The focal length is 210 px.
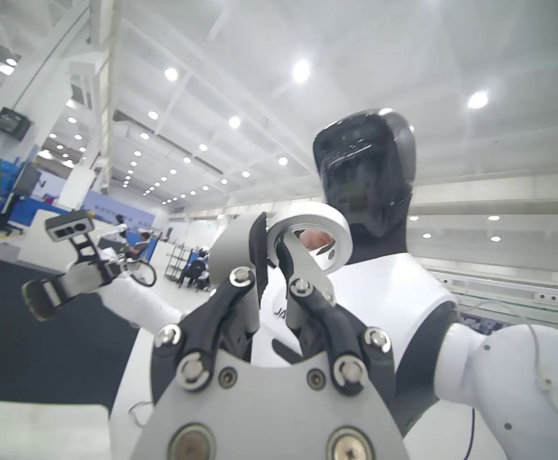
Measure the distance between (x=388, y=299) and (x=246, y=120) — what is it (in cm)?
583.6

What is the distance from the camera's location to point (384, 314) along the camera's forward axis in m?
0.241

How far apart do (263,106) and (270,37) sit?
1.359 metres

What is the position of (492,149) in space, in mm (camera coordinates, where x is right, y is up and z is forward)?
(4729, 1785, 4065)

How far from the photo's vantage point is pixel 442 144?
14.284 ft

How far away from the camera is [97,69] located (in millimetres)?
3762

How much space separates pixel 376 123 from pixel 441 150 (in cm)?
579.8

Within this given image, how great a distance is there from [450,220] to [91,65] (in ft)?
29.821

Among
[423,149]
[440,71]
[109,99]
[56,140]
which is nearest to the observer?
[440,71]

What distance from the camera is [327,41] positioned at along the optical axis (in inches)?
132.52

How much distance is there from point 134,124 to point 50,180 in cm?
275.6

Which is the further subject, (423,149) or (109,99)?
(109,99)

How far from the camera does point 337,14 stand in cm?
300.1

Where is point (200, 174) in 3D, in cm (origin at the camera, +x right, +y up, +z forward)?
(-260.4, 214.9, 753.6)

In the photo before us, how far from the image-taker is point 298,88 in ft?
13.682

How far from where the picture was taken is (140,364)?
6.372 feet

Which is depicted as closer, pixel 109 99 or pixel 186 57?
pixel 186 57

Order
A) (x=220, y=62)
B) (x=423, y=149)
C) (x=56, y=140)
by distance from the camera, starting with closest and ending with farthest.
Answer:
1. (x=220, y=62)
2. (x=423, y=149)
3. (x=56, y=140)

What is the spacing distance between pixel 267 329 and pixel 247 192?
771.7 cm

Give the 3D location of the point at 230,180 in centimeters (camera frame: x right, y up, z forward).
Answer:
(-152.0, 194.4, 764.3)

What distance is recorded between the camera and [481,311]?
5.337 meters

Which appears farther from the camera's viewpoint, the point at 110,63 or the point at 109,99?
the point at 109,99

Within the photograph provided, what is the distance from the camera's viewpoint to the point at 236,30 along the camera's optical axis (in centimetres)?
348.6
